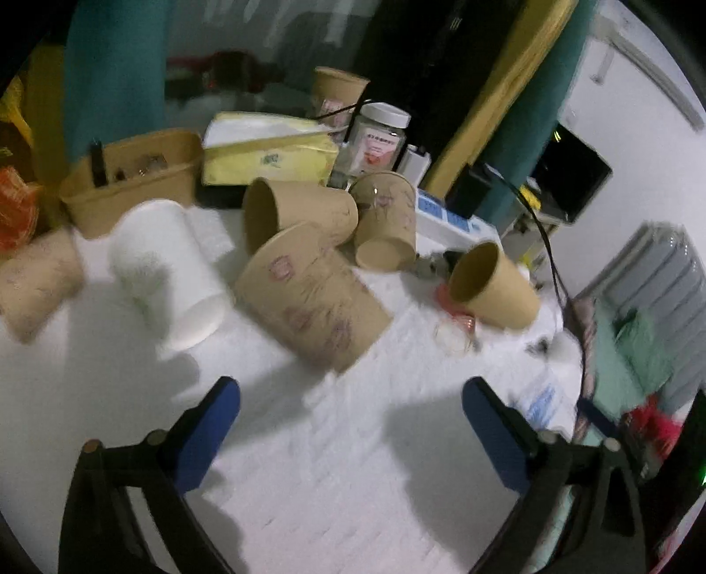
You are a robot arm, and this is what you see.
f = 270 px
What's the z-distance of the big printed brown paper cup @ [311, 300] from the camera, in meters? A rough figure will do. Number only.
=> 0.16
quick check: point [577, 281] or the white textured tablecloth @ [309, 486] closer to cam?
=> white textured tablecloth @ [309, 486]
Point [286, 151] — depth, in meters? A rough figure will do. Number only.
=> 0.22
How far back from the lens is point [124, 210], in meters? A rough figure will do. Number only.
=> 0.18
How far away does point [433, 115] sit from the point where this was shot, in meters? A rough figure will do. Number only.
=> 0.70
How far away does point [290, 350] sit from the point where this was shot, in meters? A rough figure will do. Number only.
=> 0.19
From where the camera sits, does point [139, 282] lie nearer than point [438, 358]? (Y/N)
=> Y
